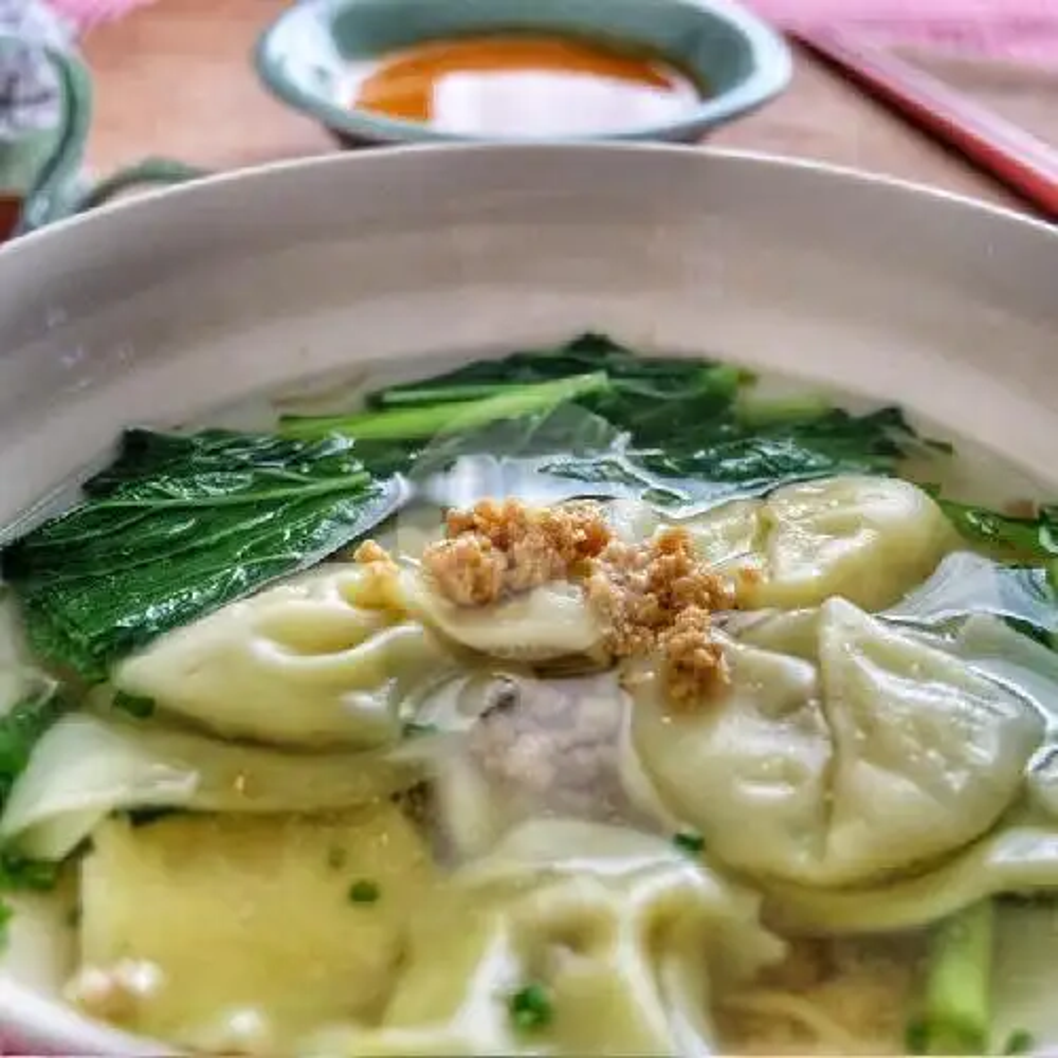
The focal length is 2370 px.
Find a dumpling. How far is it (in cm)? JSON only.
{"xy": [836, 752], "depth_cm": 27.9}
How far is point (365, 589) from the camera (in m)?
0.292
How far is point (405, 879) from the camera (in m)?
0.268
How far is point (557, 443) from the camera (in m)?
0.331
